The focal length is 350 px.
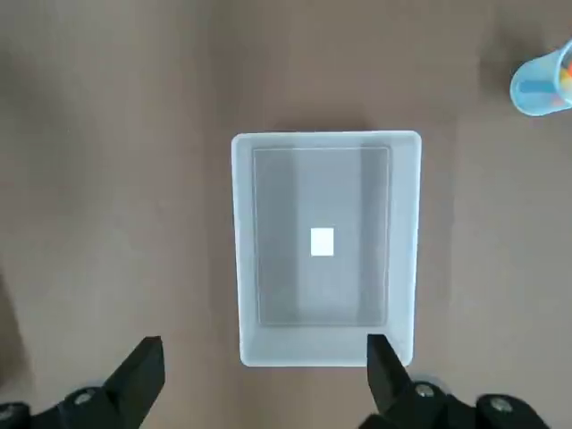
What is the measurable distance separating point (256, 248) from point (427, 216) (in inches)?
10.82

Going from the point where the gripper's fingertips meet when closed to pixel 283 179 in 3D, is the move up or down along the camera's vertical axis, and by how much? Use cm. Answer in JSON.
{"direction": "up", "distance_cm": 11.2}

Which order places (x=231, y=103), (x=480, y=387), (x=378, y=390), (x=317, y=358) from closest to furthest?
(x=378, y=390) → (x=317, y=358) → (x=231, y=103) → (x=480, y=387)

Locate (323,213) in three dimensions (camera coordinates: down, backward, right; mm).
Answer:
(-5, -548, 57)

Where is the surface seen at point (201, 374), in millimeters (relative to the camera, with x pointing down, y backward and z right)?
(277, -600, -149)

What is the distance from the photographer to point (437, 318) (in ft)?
1.859

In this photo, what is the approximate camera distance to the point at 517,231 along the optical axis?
54.0cm

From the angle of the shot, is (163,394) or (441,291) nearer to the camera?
(441,291)

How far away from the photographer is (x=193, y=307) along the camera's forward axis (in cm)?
58.1

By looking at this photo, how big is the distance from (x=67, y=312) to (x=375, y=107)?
2.012ft

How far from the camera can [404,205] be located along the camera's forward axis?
493 mm

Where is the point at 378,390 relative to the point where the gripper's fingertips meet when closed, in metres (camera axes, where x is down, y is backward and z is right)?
(0.007, 0.034, 0.041)

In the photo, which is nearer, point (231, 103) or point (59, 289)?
point (231, 103)

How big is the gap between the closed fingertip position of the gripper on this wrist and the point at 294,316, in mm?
438

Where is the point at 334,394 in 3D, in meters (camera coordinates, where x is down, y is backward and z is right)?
(0.309, -0.595, 0.082)

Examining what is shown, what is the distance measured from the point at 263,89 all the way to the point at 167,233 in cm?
27.4

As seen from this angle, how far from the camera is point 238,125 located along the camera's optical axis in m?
0.533

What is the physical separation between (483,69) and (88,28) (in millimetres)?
595

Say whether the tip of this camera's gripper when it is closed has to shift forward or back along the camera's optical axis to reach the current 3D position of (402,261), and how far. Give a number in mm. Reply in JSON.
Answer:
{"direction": "forward", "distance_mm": 346}

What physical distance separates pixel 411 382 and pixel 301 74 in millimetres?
491

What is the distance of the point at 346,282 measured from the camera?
22.20 inches

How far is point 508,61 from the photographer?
0.503 metres

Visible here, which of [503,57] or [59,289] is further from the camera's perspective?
[59,289]

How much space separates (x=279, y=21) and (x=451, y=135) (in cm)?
30.9

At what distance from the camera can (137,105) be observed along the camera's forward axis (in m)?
0.534

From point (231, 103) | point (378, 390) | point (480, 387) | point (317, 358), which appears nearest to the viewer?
point (378, 390)

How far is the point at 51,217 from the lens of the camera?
0.567 m
